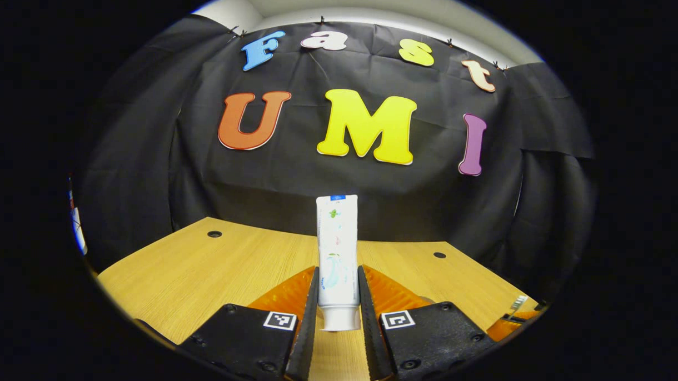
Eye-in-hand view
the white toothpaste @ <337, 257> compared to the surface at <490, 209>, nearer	the white toothpaste @ <337, 257>
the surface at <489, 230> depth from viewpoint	55.4 centimetres
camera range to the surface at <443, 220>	62.6 centimetres
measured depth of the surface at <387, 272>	41.7 centimetres
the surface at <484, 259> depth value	56.7 centimetres
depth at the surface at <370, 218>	61.0 centimetres
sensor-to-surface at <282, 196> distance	58.3 centimetres
